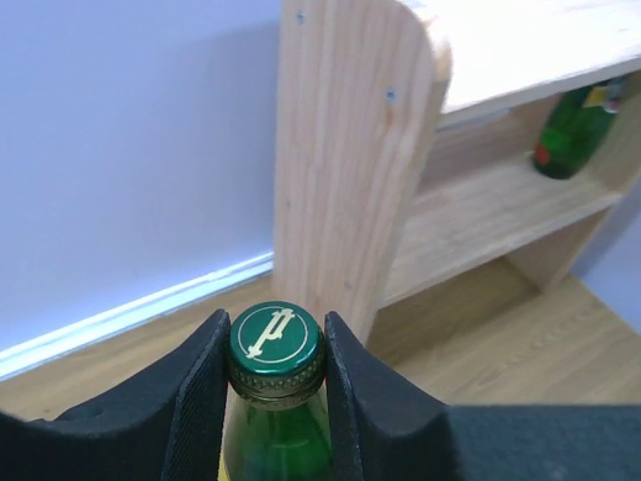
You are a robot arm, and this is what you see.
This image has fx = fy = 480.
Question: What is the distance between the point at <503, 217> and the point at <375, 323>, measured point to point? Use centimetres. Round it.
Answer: 24 cm

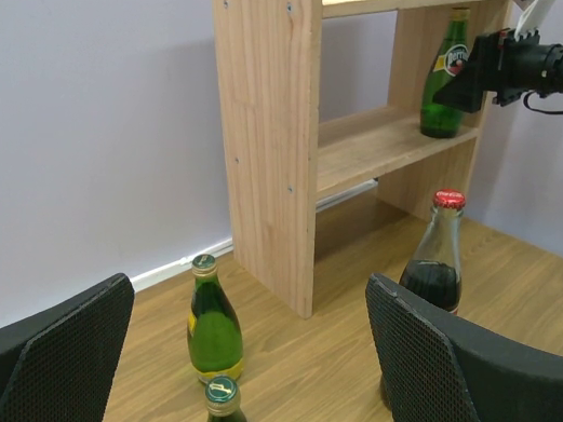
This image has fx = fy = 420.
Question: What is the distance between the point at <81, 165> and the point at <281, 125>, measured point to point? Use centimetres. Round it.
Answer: 30 cm

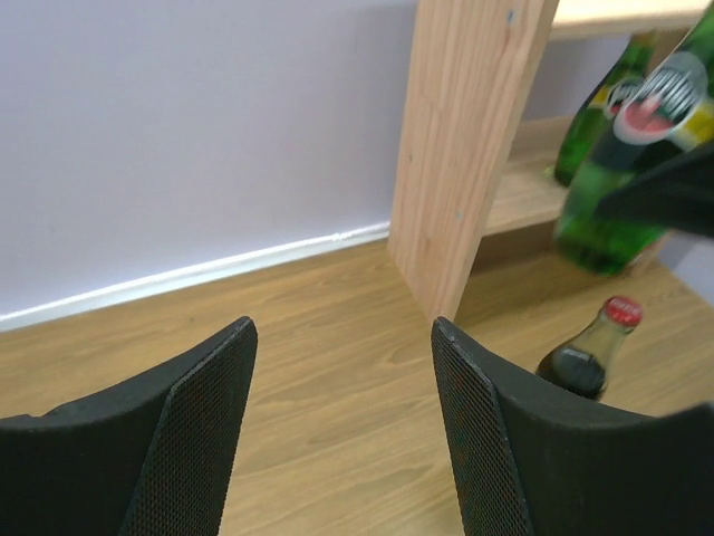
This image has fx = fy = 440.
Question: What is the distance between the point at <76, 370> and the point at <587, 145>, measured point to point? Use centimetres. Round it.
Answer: 71 cm

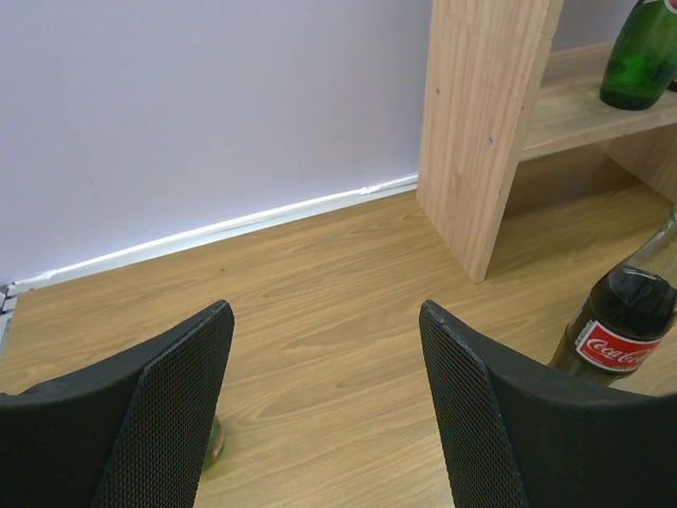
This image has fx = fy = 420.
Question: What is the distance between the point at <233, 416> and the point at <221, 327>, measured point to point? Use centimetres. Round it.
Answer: 38 cm

